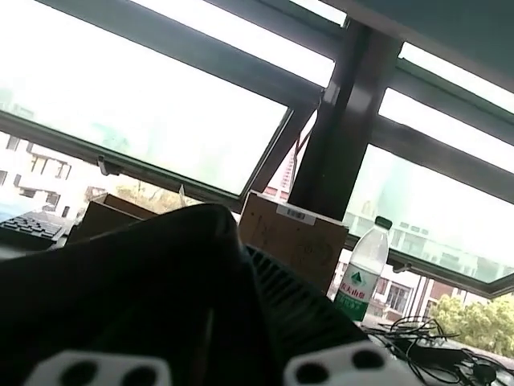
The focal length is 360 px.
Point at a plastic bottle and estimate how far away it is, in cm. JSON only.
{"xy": [361, 269], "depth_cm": 68.9}
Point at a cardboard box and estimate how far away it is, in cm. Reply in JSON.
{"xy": [293, 242], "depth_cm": 66.1}
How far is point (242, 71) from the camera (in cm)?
82.6
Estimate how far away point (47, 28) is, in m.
0.830
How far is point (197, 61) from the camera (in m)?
0.808
